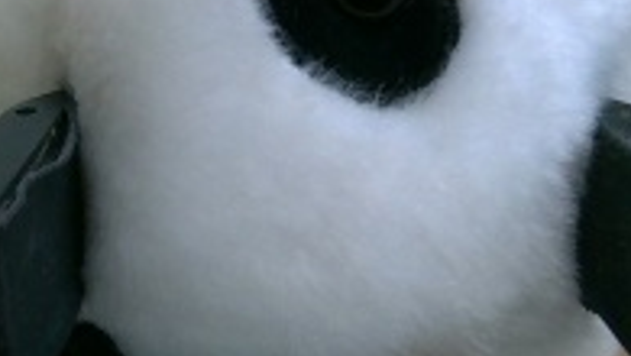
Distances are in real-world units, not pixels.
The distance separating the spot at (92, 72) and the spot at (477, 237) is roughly 5.2 centimeters.
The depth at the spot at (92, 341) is 9.2 centimeters.
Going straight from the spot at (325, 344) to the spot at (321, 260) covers 1.2 centimeters.
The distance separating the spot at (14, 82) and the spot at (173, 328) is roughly 4.3 centimeters.
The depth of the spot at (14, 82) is 10.1 centimeters.
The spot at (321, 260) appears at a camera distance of 8.8 centimeters.
